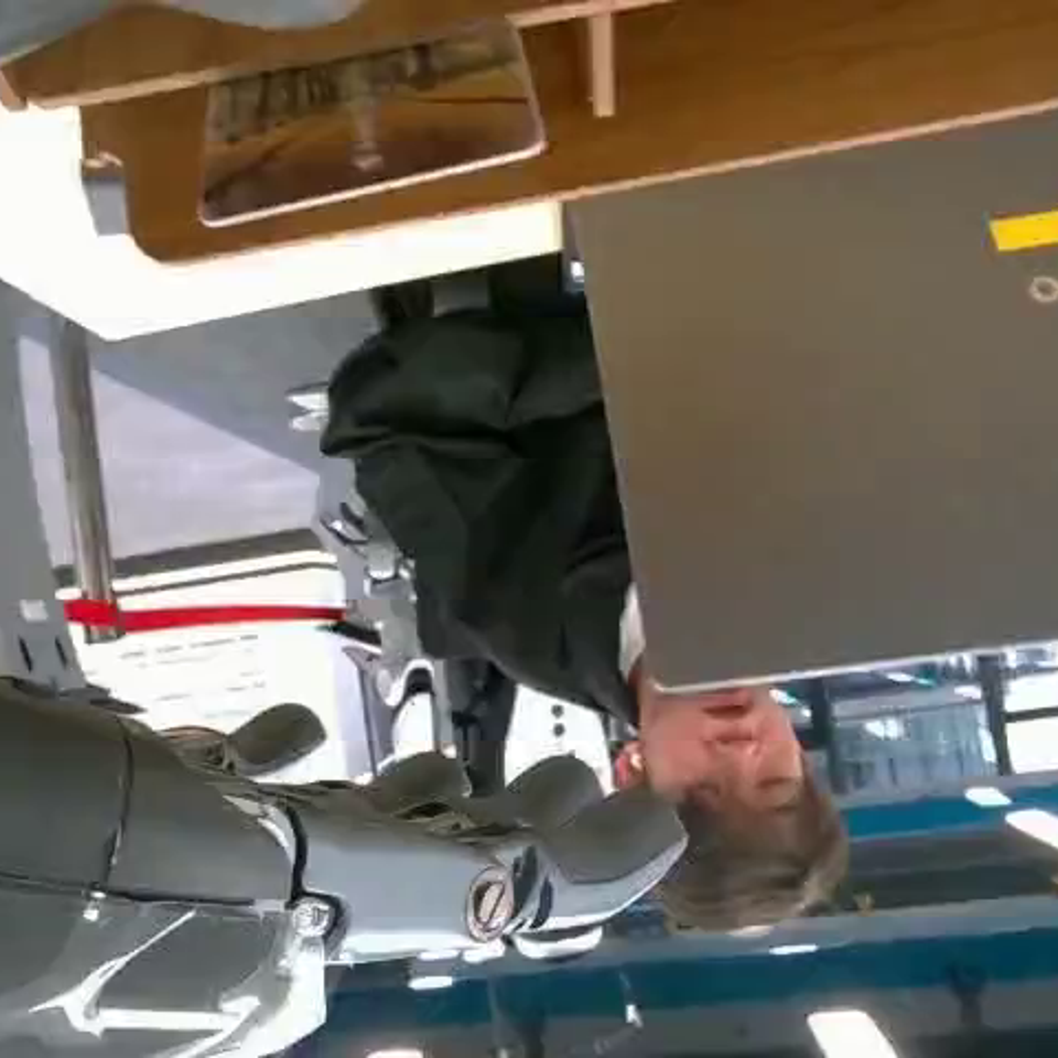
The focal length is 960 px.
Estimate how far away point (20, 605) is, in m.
1.36
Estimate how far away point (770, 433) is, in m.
0.33
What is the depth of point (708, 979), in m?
3.94
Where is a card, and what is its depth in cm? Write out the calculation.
Position in the image: (371, 122)
Edge pixels: (201, 160), (532, 83)
Size in pixels = √((532 − 201)² + (160 − 83)²) = 340 px
Actual size ≈ 5.5 cm
Distance = focal length × actual size ÷ size in pixels = 960 × 5.5 ÷ 340 = 15.5 cm
